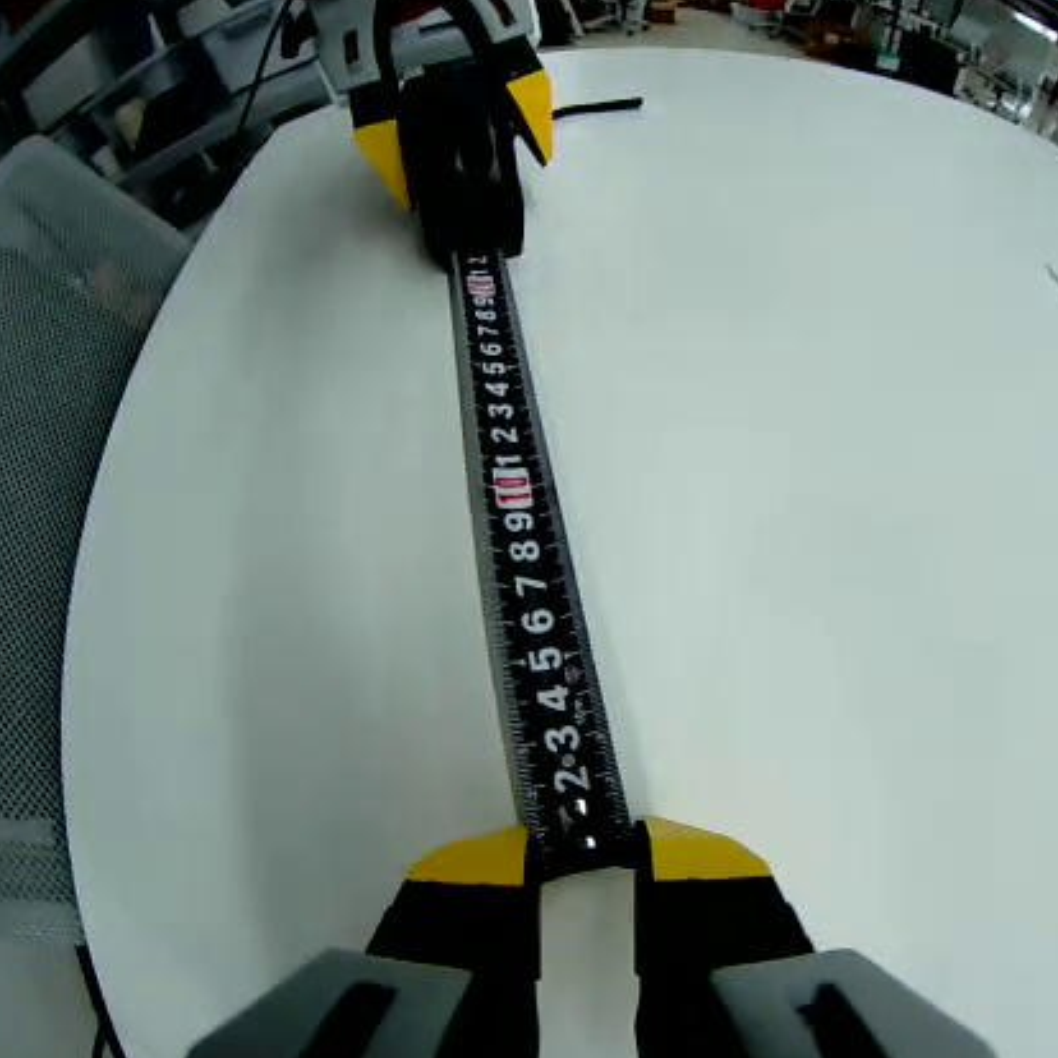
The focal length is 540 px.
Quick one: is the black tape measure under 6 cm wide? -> yes
